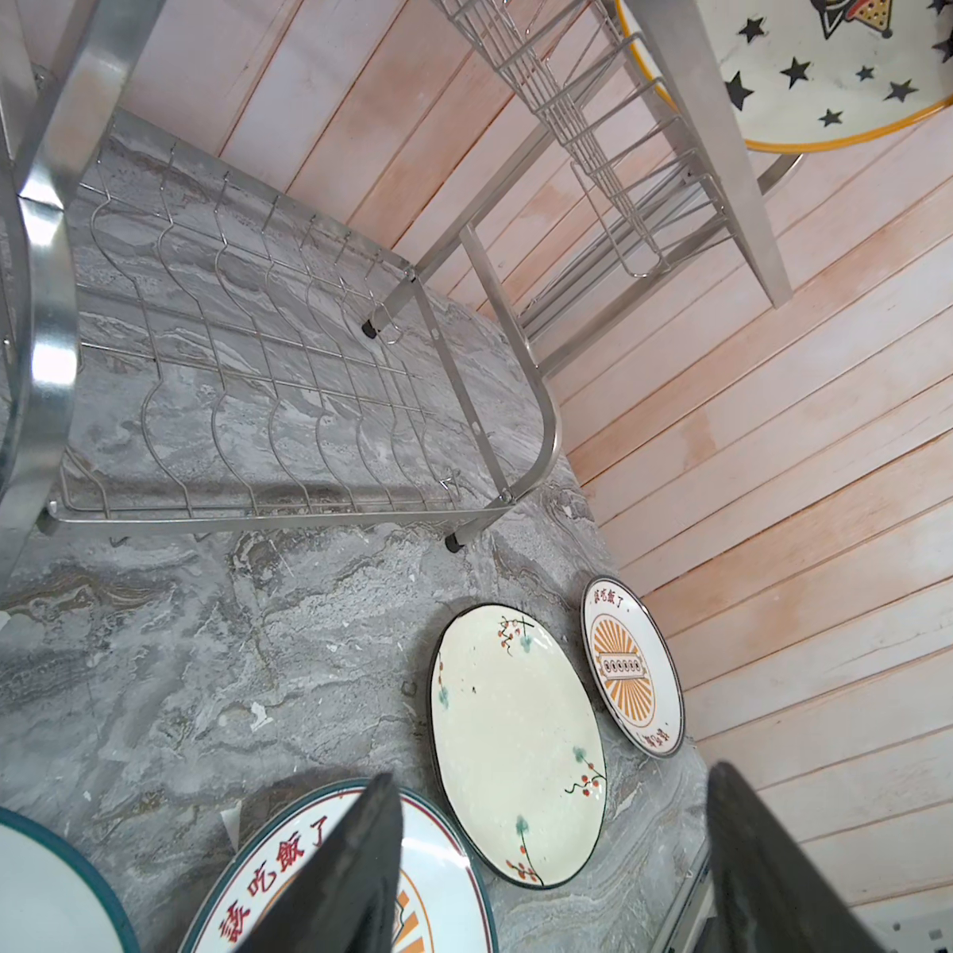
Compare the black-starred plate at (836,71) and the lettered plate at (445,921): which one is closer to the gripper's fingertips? the lettered plate
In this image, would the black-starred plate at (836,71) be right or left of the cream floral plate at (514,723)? right
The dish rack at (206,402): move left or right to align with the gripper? right
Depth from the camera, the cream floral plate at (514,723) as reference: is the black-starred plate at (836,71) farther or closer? closer
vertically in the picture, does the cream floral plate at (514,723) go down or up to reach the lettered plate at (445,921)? down
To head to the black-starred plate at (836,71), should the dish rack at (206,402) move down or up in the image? up
